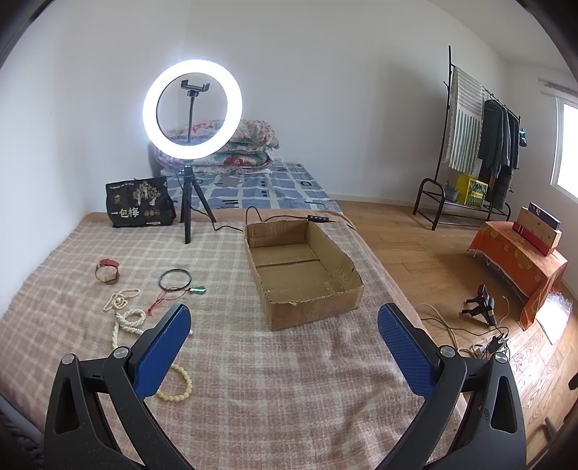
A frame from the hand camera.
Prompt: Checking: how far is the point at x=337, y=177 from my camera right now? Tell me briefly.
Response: Approximately 183.6 centimeters.

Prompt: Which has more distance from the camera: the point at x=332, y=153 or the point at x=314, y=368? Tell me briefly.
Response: That's the point at x=332, y=153.

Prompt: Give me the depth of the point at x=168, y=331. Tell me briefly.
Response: Its depth is about 8.0 centimeters.

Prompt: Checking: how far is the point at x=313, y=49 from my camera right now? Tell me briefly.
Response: The camera is 125.3 centimeters from the point at x=313, y=49.

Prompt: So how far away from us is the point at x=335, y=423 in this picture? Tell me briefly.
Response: Somewhere near 20.0 centimeters.

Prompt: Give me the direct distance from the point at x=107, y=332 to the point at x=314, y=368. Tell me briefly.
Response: The distance is about 34.4 centimeters.

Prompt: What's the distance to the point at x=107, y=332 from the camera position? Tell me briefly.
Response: Its depth is about 26.5 centimeters.

